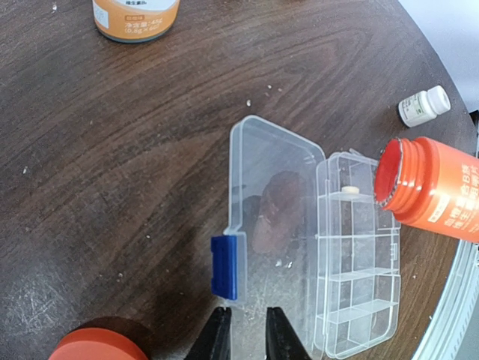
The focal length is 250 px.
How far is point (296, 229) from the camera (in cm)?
14.2
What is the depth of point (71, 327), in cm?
8.8
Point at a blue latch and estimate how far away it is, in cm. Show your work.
Position in the image: (223, 245)
Edge pixels: (223, 235), (224, 298)
Size in pixels = √((224 - 223)² + (298 - 235)²) = 63 px
Physical size ≈ 2.4 cm
Depth = focal length × physical size / size in pixels = 250 × 2.4 / 63 = 9.5 cm
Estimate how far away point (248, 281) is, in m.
0.125
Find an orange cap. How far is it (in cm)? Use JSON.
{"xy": [92, 343], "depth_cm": 7.7}
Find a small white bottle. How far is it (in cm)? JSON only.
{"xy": [423, 106], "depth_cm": 18.8}
